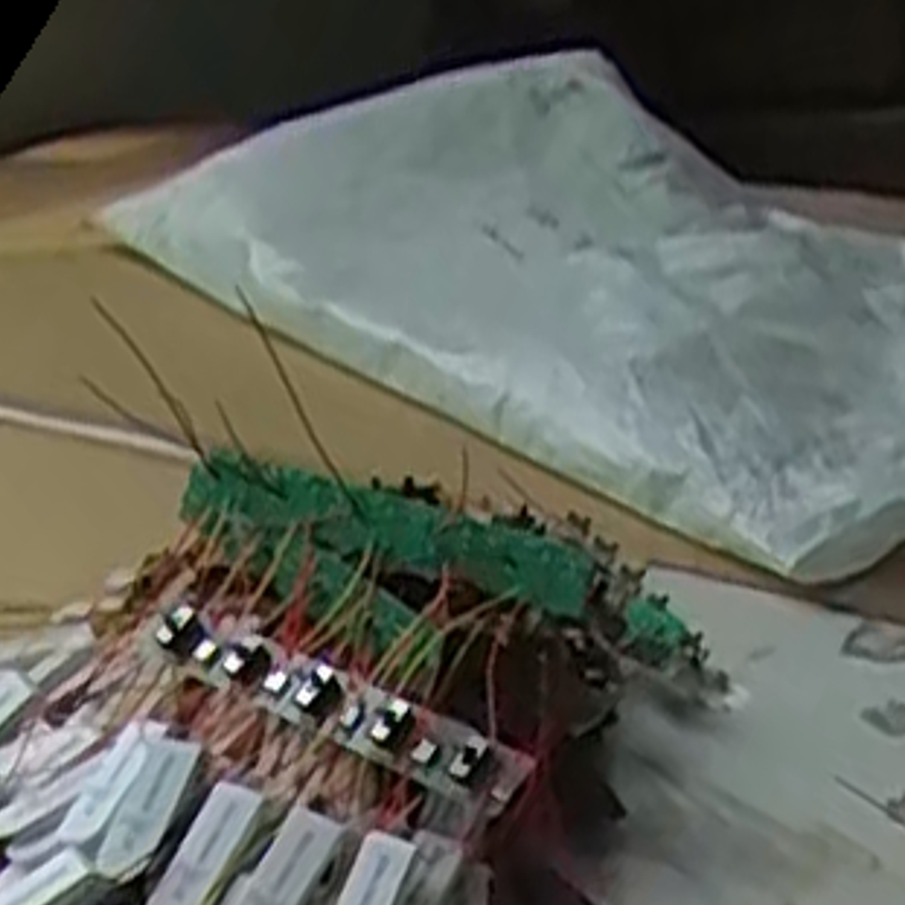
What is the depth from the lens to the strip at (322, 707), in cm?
64.7
